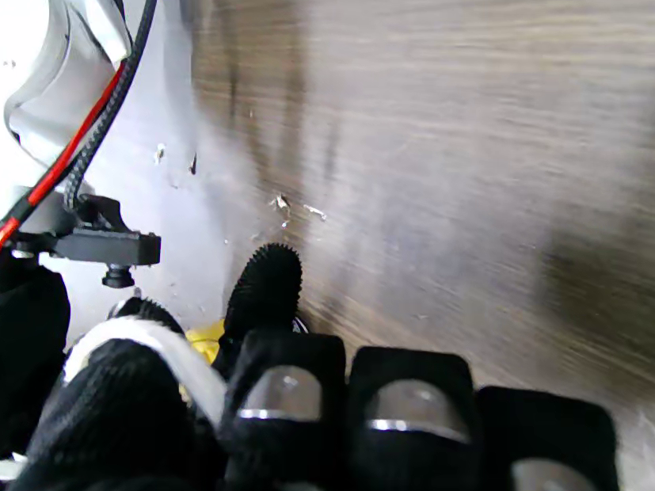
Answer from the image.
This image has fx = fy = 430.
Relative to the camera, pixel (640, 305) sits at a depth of 0.11 m.
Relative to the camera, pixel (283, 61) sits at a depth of 0.20 m.
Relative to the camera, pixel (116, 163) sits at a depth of 0.39 m.
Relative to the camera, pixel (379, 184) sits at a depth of 0.17 m.
